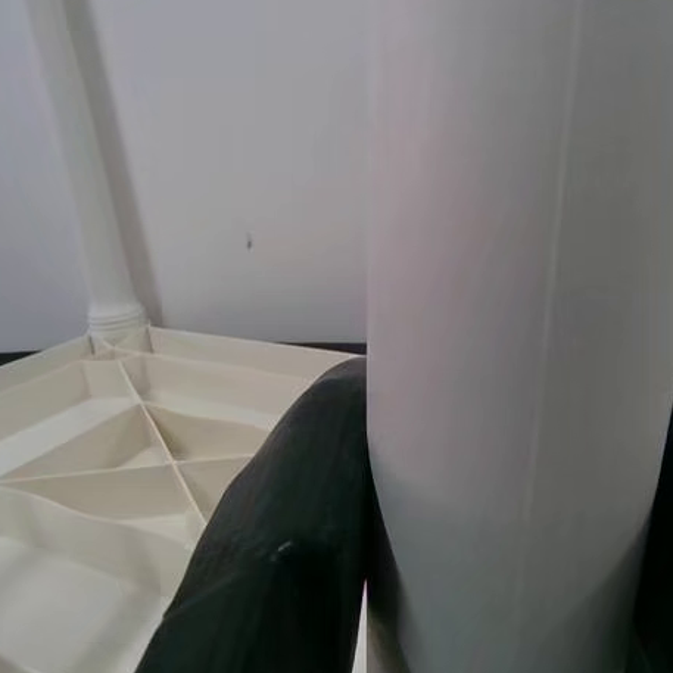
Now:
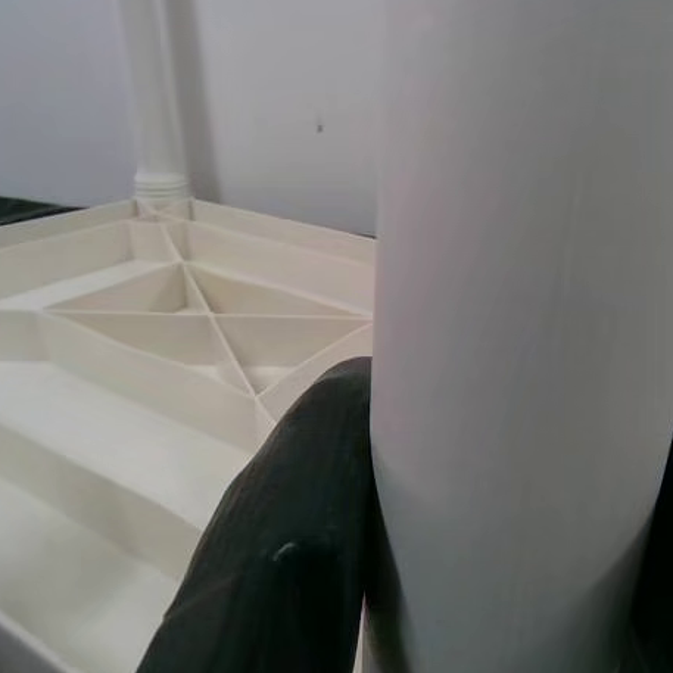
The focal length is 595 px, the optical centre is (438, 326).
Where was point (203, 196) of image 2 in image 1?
[158, 324]
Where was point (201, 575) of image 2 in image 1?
on the gripper
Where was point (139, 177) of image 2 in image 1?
[92, 312]
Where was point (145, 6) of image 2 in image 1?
[89, 150]
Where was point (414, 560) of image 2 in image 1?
moved
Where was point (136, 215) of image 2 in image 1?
[91, 353]
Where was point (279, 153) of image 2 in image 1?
[232, 275]
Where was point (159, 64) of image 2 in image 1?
[106, 202]
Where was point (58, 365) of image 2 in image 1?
[22, 535]
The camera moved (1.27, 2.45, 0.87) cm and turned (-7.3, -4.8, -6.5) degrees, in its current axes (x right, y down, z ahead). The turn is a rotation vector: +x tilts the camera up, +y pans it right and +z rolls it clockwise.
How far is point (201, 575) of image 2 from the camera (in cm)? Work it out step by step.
Same point in image 1: it moves with the camera, so can't triangulate
Depth by eye ~ 5.6 cm
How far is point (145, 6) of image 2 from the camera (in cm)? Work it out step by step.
Same point in image 1: (89, 150)
Lens distortion: small
Corrected for the turn = (89, 150) rotated by (7.3, 4.8, 6.5) degrees = (164, 37)
Disparity in y = 37 - 6 = 31 px
Pixels from centre = 37 - 326 = -289 px
Depth = (focal length * move down - pixels from centre * move ahead) / disparity = (595 * 2.45 - (-289) * 0.87) / 31 = (1457.75 - (-251.43)) / 31 = 1709.18 / 31 = 55.1 cm
